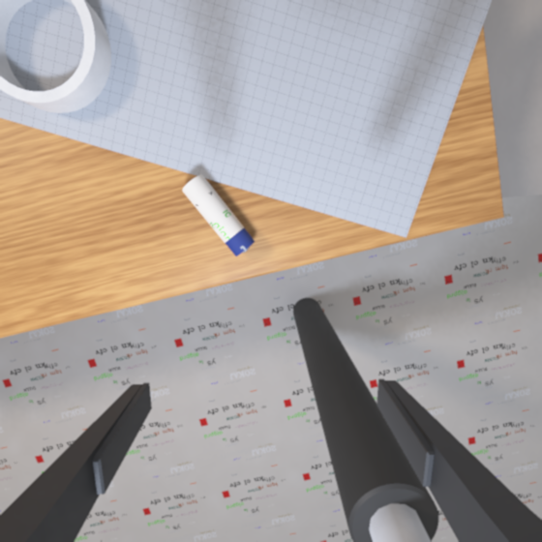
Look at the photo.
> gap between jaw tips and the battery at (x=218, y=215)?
~170 mm
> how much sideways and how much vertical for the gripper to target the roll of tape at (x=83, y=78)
132 mm to the left, then 157 mm up
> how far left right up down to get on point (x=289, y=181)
22 mm to the right, then 86 mm up
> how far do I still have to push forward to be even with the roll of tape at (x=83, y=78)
~157 mm
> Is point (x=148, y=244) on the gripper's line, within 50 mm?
no
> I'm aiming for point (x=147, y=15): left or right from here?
left
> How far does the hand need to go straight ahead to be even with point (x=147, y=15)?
~182 mm
